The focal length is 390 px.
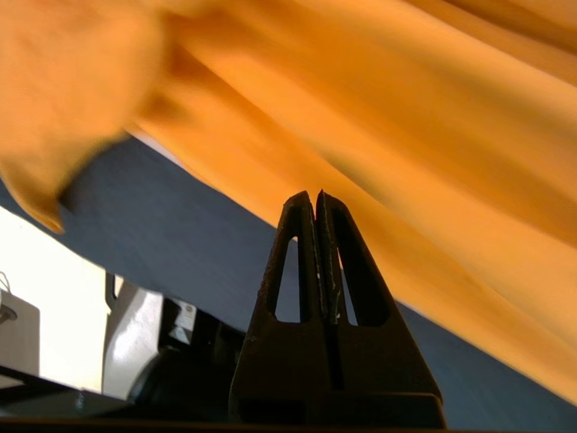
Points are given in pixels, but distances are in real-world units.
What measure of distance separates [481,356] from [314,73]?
0.440 feet

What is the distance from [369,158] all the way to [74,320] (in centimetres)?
124.4

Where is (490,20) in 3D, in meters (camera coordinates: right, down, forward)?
(0.053, -0.051, 0.101)

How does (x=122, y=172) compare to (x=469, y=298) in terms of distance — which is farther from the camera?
(x=122, y=172)

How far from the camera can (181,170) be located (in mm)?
158

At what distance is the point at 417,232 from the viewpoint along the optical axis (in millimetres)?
127

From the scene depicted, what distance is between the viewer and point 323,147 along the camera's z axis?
124 mm

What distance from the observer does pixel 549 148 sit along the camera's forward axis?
0.107 meters

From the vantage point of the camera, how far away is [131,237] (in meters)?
0.192

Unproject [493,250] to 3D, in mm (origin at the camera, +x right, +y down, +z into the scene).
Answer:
(64, 11, 121)

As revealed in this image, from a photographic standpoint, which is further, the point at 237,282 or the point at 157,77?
the point at 237,282

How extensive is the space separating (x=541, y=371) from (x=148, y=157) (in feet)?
0.554

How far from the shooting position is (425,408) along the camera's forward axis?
0.067 meters

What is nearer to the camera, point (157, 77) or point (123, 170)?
point (157, 77)

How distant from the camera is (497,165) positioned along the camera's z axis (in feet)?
0.373

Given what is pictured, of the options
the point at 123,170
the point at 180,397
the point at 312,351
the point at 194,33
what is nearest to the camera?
the point at 312,351

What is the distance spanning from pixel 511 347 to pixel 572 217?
5.2 centimetres

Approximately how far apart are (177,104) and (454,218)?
0.098 meters

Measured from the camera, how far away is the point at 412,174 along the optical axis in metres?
0.119

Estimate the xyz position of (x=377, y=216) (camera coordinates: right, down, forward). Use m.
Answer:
(0.029, 0.000, 0.129)

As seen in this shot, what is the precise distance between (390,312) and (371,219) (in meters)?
0.050

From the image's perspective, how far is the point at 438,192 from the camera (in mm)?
119

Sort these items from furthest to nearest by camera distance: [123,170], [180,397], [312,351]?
[180,397] > [123,170] > [312,351]
